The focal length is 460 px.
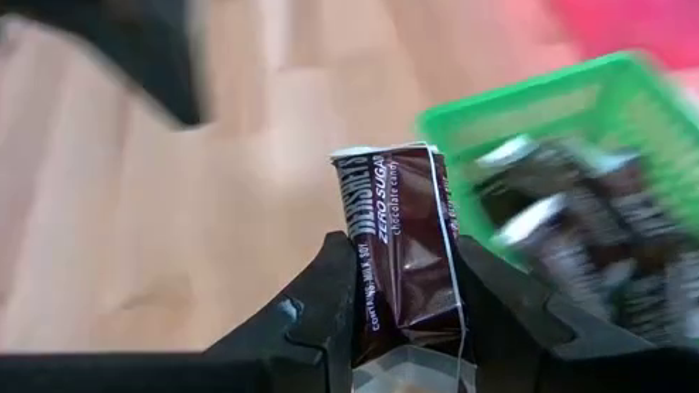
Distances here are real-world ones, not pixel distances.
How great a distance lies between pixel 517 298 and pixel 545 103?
0.161 meters

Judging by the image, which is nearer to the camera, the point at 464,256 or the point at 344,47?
the point at 464,256

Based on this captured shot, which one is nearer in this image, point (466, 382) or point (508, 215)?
point (466, 382)

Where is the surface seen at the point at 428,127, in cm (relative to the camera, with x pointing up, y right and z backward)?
(2.9, 3.3, -19.3)

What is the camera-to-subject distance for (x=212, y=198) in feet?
0.818

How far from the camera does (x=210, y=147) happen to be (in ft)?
0.881

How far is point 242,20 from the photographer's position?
1.087 feet

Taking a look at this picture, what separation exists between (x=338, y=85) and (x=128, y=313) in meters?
0.171

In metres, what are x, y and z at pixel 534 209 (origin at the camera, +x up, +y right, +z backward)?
(-0.005, 0.076, -0.187)

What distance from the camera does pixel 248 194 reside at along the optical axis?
249mm

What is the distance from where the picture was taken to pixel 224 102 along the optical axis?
0.944 feet

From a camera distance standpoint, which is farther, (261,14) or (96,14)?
(261,14)

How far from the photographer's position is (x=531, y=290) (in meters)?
0.075

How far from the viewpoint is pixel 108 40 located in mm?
156

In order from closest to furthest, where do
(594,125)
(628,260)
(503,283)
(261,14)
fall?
1. (503,283)
2. (628,260)
3. (594,125)
4. (261,14)

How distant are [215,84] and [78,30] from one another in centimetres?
14.4

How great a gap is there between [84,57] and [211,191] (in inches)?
6.39

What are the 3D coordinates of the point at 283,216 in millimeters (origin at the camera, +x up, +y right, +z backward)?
(-10, -33, -239)

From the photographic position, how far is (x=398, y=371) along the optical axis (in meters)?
0.089

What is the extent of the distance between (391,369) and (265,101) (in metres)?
0.226

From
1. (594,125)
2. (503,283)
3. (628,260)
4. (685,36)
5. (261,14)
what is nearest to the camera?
(503,283)

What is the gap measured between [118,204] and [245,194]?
7.0 cm

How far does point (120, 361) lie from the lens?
0.118 feet
